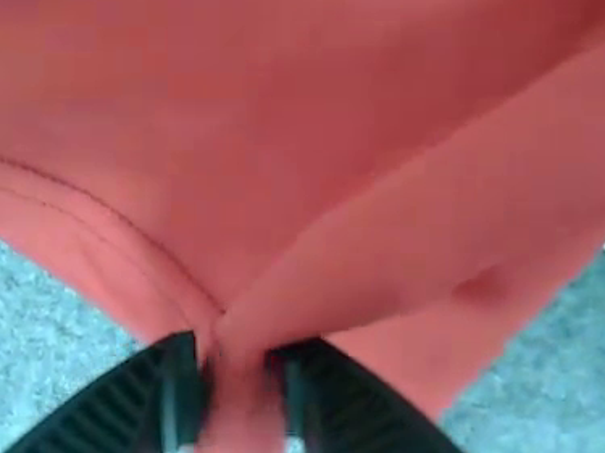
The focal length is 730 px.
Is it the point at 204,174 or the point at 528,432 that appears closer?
the point at 204,174

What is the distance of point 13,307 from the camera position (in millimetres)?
174

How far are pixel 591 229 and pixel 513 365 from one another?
3.8 centimetres

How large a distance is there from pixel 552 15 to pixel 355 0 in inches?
1.42

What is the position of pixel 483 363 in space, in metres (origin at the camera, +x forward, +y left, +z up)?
(0.160, -0.039, -0.029)

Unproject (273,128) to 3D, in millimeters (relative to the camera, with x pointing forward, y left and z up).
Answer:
(147, 6, 20)

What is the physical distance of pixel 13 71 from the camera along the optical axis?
0.15m

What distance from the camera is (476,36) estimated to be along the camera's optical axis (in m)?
0.14

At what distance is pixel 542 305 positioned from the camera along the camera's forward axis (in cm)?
15.8

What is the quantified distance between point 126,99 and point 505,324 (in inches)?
3.61

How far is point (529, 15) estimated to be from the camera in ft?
0.46

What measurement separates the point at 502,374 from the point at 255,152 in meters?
0.07

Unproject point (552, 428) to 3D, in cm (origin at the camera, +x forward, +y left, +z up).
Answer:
(17.2, -5.7, -4.6)

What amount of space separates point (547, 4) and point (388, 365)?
0.253 feet

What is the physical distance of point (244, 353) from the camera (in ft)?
0.42

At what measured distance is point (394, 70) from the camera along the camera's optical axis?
0.14 metres

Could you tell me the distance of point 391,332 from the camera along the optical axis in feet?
0.50

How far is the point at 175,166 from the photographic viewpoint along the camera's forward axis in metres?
0.15

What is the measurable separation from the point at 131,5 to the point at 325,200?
0.06 m

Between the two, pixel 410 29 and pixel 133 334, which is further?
pixel 133 334
